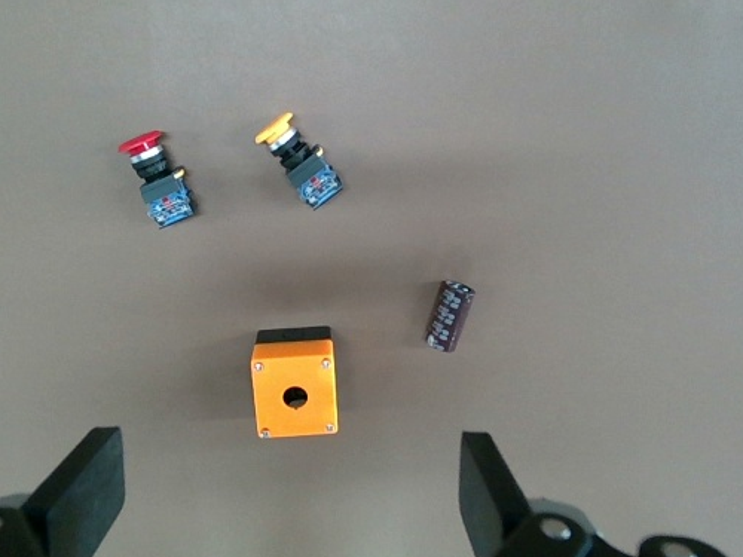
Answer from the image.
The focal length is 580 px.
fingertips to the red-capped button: Left 15 centimeters, up 10 centimeters, forward 32 centimeters.
